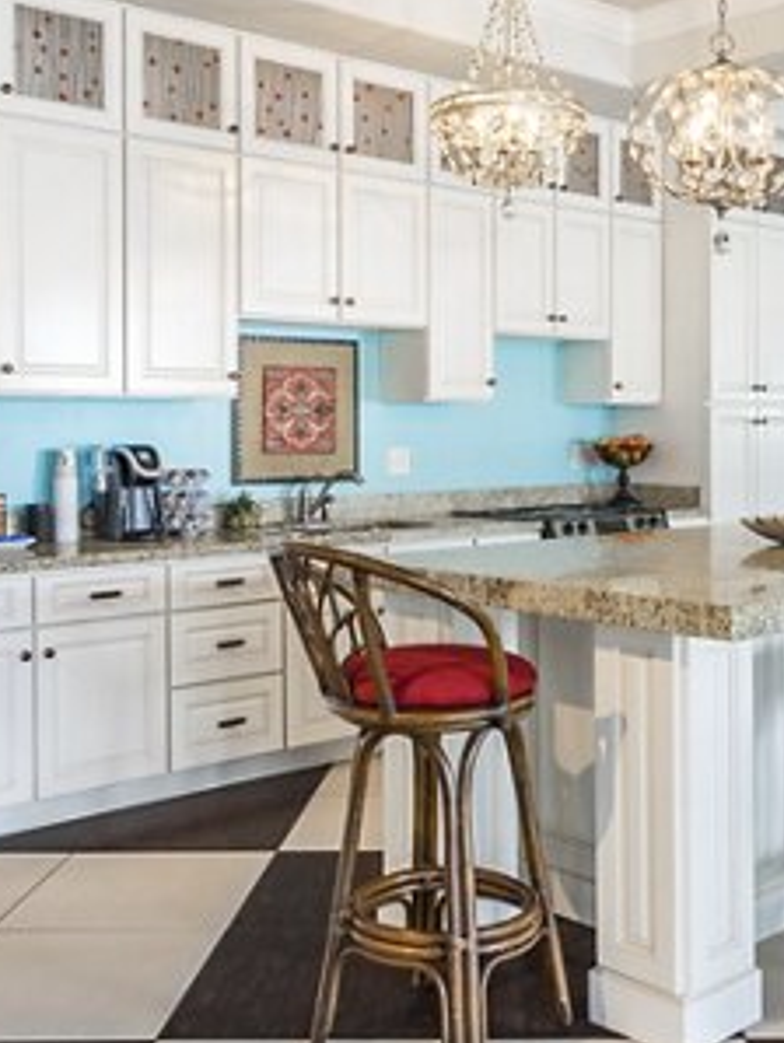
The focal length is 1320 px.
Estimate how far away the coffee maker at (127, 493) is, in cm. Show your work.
Endpoints: (131, 444), (131, 541)
Real size ~ 34.3 cm
Apparent size = 541 - 444 = 97 px
Depth = focal length * real size / apparent size = 1320 * 34.3 / 97 = 466.8 cm
